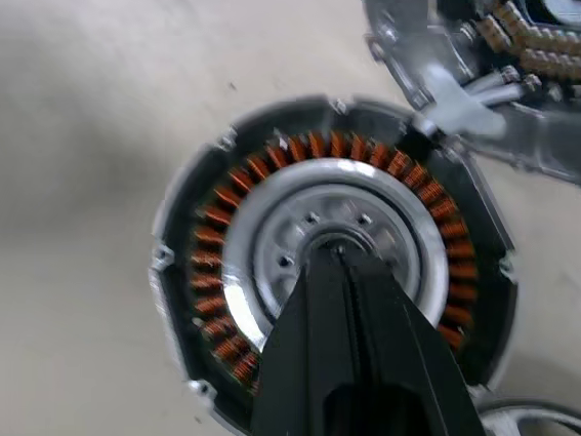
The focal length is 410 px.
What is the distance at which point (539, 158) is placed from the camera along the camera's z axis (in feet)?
0.336

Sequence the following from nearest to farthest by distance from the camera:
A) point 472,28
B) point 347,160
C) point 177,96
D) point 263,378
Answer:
point 263,378
point 472,28
point 347,160
point 177,96

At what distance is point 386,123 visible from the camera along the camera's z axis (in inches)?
4.68

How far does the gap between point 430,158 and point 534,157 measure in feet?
0.087

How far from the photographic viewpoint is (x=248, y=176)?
0.376 ft

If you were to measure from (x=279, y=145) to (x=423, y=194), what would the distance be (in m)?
0.044

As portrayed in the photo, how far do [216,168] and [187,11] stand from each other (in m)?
0.078

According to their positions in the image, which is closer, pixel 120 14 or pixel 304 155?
pixel 304 155

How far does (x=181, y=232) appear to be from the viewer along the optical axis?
107 millimetres

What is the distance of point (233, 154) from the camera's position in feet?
0.375

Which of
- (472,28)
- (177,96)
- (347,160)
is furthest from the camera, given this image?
(177,96)

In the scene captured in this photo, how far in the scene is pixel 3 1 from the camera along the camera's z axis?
0.149m

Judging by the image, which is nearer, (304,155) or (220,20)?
(304,155)

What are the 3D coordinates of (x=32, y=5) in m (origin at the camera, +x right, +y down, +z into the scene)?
(-0.096, -0.079, 0.150)

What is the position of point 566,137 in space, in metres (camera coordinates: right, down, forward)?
(0.066, -0.019, 0.096)

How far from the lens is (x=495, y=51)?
0.094 metres

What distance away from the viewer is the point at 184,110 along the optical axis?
0.142 metres

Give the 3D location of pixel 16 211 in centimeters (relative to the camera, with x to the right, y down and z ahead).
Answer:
(-8.8, -0.2, 13.0)

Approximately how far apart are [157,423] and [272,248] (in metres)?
0.061

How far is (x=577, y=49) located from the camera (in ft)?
0.276

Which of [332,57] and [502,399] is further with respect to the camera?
[332,57]

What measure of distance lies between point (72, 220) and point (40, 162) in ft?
0.078

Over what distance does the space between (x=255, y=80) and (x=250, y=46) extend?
0.047ft
